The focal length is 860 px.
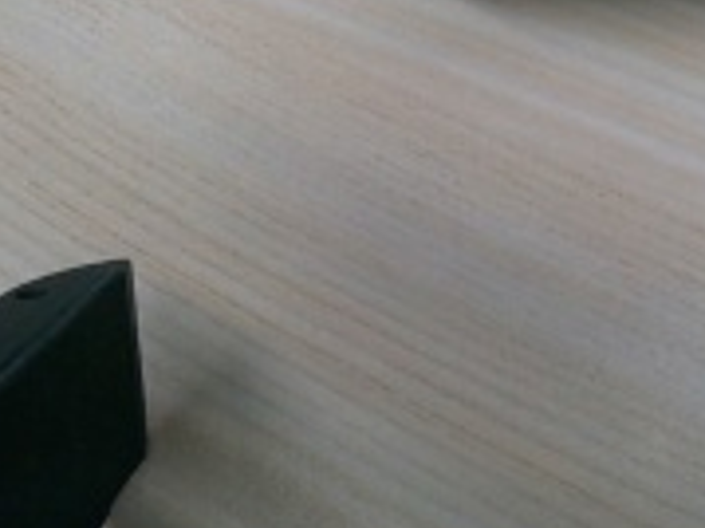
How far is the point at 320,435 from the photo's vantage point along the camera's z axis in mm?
102

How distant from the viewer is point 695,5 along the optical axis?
124 millimetres

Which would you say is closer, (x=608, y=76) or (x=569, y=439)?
(x=569, y=439)

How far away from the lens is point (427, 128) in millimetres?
119

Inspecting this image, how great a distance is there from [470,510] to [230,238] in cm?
4.6

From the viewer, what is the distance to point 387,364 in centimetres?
10.5

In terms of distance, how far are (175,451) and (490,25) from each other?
74 mm

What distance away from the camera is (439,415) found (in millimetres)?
102

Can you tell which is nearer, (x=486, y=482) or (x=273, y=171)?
(x=486, y=482)

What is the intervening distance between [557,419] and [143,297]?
0.177ft

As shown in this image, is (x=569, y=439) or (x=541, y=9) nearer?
(x=569, y=439)

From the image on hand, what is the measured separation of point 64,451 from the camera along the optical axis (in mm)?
71

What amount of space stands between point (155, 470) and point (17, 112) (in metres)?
0.06

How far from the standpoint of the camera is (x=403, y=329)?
107 mm

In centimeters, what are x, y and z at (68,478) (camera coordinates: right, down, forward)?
(-2.2, 1.7, 7.2)

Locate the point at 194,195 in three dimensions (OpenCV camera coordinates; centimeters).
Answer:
(-2.1, -0.9, 11.8)

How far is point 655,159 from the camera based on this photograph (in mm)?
113

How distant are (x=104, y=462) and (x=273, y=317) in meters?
0.04

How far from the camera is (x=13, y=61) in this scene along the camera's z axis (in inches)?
5.16

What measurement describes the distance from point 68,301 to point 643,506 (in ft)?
0.21

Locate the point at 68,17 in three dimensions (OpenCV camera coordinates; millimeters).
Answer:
(-42, -37, 134)
